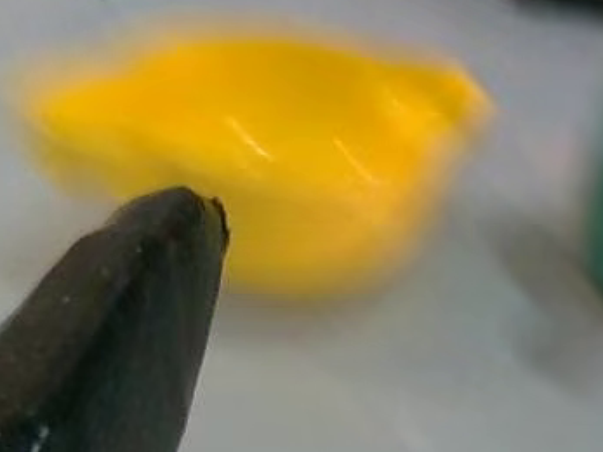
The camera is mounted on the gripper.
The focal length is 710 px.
From the viewpoint of this photo, pixel (551, 421) is 22 cm away.
In this image, the depth of pixel (586, 303) is roughly 27 cm.
Pixel (331, 319) lies at roughly 24 cm from the camera.
